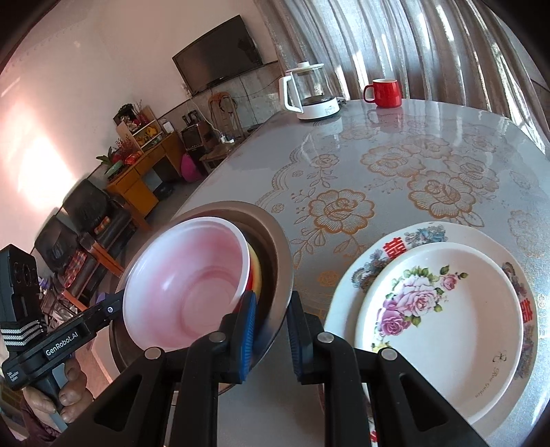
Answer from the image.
Question: Give me the range from the camera to the point at (187, 205).
Answer: Measured from the camera, the point at (187, 205) is 0.44 m away.

Question: Depth to the point at (162, 118), please.
Answer: The range from the camera to the point at (162, 118) is 2.33 m.

Question: Kindly provide the distance between the point at (317, 93) and the point at (108, 166).
Answer: Taking depth into account, the point at (317, 93) and the point at (108, 166) are 2.75 m apart.

Question: What distance separates the point at (250, 104) from the camera?
Answer: The distance between the lens and the point at (250, 104) is 1.84 m.

Question: Give me the range from the camera to the point at (317, 93).
Answer: Along the camera's viewing axis, the point at (317, 93) is 0.48 m out.

